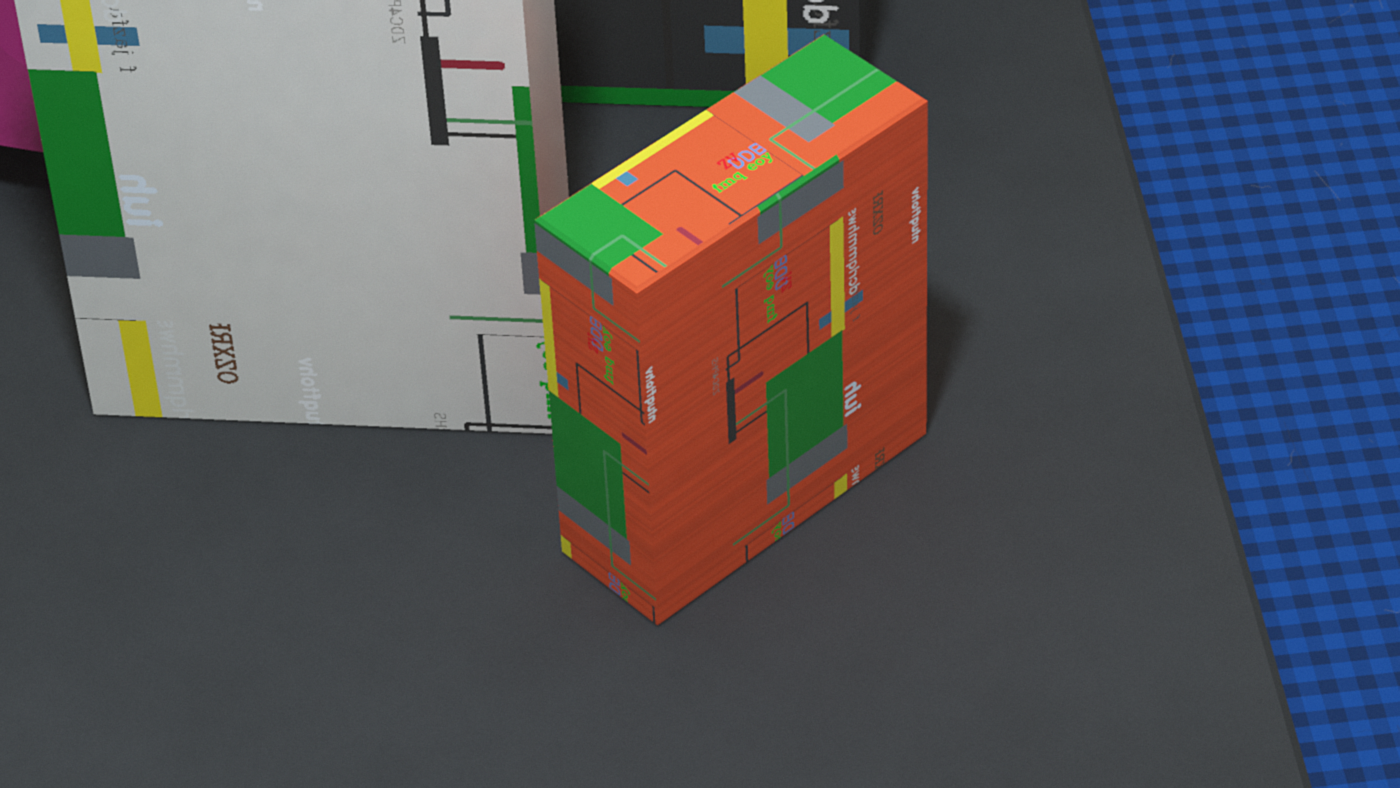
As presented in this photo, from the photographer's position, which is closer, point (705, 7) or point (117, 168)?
point (117, 168)

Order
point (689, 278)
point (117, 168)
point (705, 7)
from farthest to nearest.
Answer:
point (705, 7)
point (117, 168)
point (689, 278)

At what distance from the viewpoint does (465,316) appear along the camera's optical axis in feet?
2.745

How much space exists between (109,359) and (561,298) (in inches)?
4.74

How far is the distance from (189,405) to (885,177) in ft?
0.525

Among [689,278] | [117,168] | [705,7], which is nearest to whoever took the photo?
[689,278]

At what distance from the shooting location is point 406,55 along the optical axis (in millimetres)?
790

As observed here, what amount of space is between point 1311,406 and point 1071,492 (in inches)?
41.66

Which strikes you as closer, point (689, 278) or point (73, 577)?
point (689, 278)

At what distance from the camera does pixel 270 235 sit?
82.6 cm

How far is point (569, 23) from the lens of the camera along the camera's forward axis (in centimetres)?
91.5

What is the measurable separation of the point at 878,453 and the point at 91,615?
0.159 meters

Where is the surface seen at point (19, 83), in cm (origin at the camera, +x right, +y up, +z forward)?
(-15.0, 6.8, 93.1)

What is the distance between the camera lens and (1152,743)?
0.795 meters

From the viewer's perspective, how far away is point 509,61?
0.789m

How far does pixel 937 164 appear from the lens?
2.997ft

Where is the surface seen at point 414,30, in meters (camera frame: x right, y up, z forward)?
(-0.053, 0.068, 0.786)

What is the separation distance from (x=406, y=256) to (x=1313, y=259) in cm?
117.4

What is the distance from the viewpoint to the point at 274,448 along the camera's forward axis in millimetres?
859

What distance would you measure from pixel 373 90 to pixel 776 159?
79mm

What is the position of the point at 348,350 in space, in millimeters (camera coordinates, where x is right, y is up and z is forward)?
(-70, 9, 847)

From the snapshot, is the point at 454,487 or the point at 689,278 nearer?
the point at 689,278

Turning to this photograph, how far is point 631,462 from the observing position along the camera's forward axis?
0.793 m
